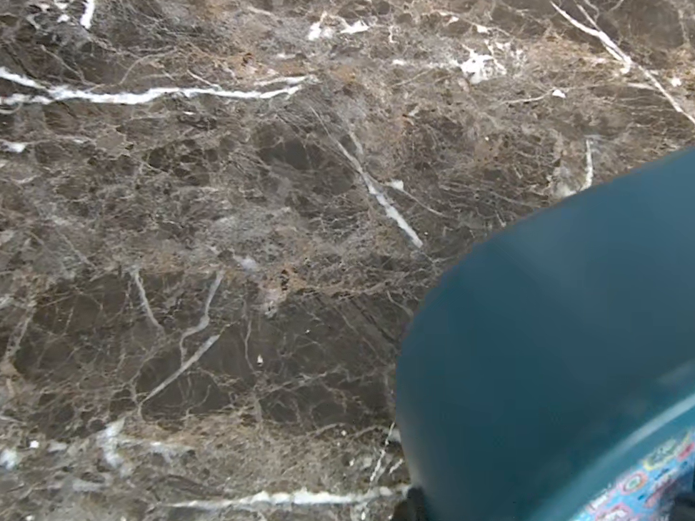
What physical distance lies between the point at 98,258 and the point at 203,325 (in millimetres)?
67

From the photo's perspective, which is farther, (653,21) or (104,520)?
(653,21)

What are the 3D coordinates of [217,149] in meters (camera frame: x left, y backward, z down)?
(0.076, -0.311, -0.064)

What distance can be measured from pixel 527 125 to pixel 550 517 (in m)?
0.301

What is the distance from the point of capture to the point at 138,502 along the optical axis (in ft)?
0.804

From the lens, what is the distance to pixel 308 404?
25.7 cm

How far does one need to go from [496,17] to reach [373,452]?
0.301 m

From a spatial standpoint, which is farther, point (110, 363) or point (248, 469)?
point (110, 363)

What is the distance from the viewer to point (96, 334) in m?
0.273

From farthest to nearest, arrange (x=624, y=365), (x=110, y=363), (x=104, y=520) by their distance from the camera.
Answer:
(x=110, y=363) > (x=104, y=520) > (x=624, y=365)

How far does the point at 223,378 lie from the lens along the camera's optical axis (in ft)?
0.864

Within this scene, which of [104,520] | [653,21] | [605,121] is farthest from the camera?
[653,21]

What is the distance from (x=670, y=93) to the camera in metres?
0.324

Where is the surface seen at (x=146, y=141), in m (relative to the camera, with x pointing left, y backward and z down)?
(0.116, -0.314, -0.067)

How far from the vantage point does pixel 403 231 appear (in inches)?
11.39

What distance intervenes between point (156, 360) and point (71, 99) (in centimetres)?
16.5

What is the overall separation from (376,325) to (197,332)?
93 mm

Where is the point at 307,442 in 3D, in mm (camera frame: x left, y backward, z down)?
(18, -250, 85)

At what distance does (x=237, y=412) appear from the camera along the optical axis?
0.257 m

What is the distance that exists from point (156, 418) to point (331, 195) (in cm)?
14.2

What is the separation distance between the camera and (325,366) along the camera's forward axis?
0.263m

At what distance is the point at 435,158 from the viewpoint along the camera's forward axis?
0.307m

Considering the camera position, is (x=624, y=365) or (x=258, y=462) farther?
(x=258, y=462)
